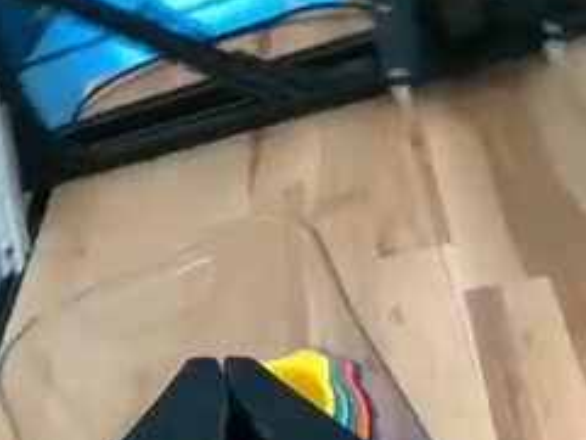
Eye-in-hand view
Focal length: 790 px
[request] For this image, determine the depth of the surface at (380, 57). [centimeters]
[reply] About 64.2 cm.
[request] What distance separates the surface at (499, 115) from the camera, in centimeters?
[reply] That's 58.1 cm.
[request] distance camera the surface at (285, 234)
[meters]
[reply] Roughly 0.551 m from the viewpoint.
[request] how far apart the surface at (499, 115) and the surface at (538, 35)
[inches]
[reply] My estimate is 2.9 in.
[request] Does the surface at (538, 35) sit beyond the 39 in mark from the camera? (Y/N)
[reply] N
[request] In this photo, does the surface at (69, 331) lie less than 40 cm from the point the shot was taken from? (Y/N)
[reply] N
